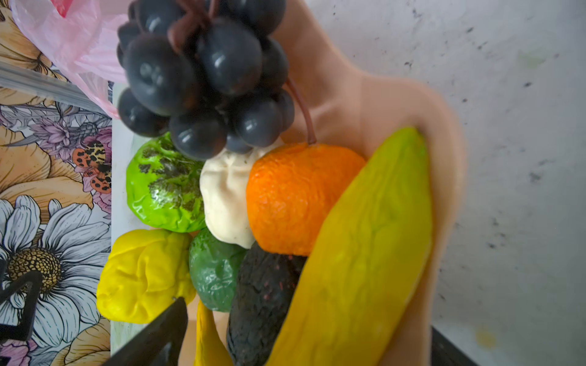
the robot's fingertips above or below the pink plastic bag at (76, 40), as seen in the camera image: Below
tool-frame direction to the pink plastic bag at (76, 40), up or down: Up
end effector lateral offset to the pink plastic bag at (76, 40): Left by 23.8 cm
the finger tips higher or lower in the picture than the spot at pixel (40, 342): Higher
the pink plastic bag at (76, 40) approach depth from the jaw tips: 22.7 cm
